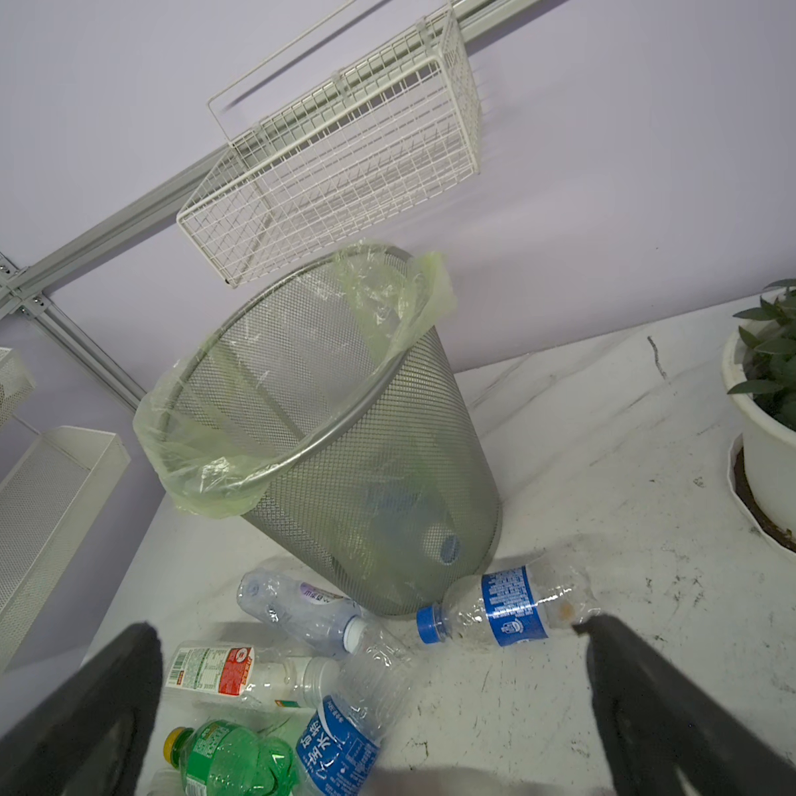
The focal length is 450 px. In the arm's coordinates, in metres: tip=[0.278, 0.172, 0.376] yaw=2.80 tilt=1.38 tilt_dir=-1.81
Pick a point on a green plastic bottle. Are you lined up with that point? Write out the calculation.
Green plastic bottle: pixel (226, 761)
Spot straight below the gripper: below the picture
Offset right in the picture: about -0.311 m
Offset up in the picture: about 0.075 m
Picture right, in the arm's axes = (cos(yaw), sin(yaw)) = (cos(2.80), sin(2.80)) = (-0.942, 0.335)
Picture up, in the arm's axes = (-sin(yaw), cos(yaw)) = (-0.335, -0.942)
Move = offset right * picture right + offset up * picture up = -0.311 * (-0.942, 0.335) + 0.075 * (-0.335, -0.942) = (0.268, -0.175) m
Goal = tip + move = (0.278, 0.172) + (0.268, -0.175) = (0.546, -0.003) m
Length of the move = sqrt(0.268^2 + (-0.175)^2) = 0.320 m
Lined up (within 0.02 m)? 0.320 >= 0.02, so no
